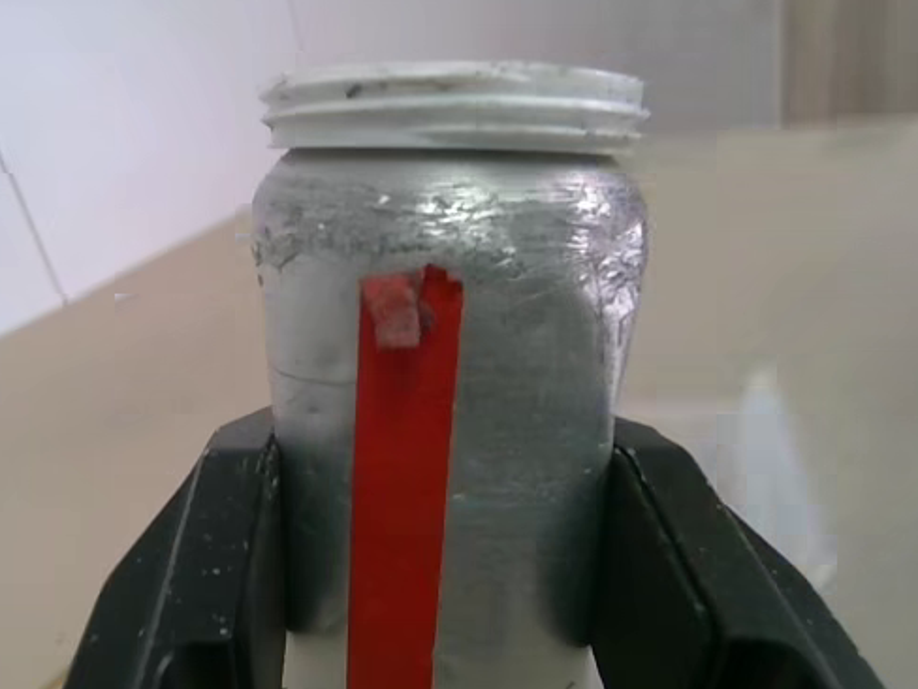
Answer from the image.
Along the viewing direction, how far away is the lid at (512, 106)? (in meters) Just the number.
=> 0.065
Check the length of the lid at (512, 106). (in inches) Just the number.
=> 1.4
